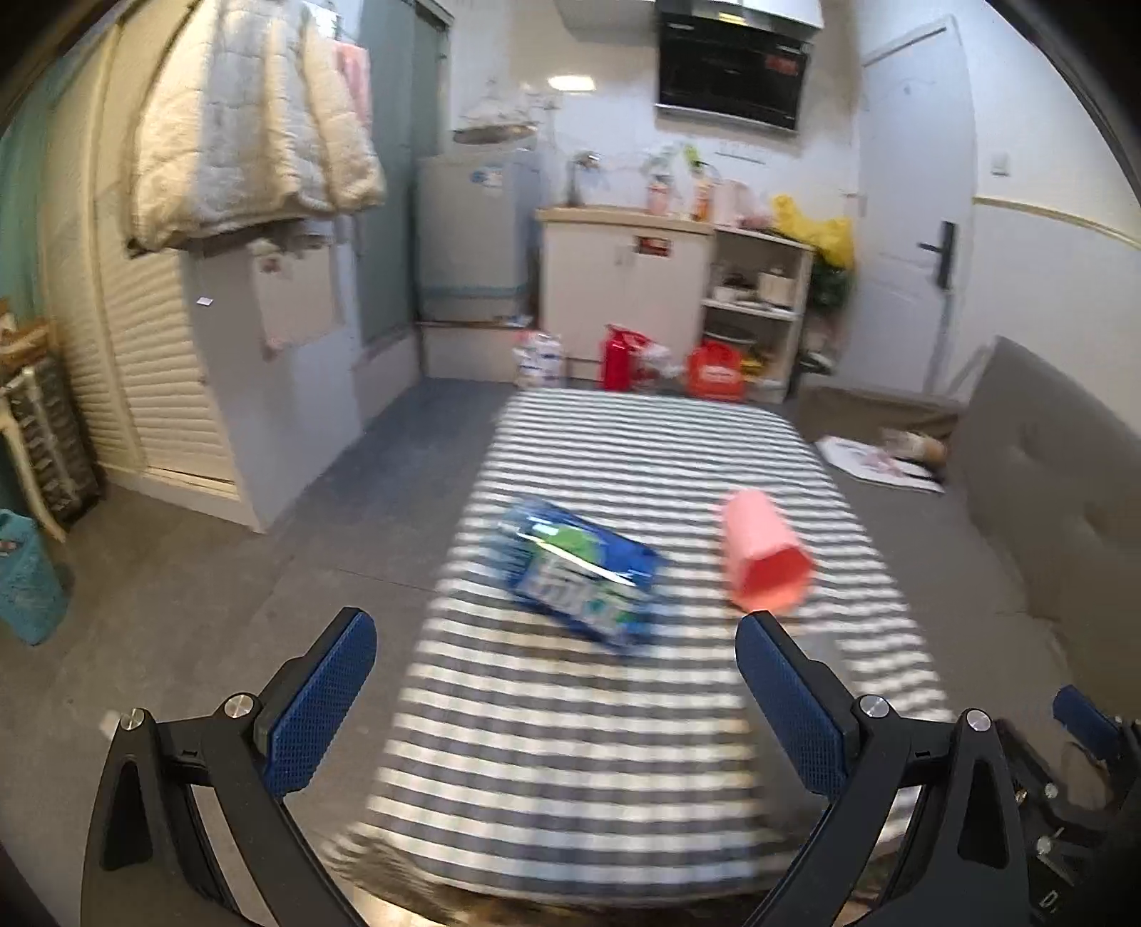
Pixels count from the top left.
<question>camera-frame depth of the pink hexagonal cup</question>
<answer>About 27.6 centimetres.</answer>
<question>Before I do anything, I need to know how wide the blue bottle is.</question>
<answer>About 6.4 centimetres.</answer>
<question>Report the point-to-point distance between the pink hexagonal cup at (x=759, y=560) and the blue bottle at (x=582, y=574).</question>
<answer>About 12.6 centimetres.</answer>
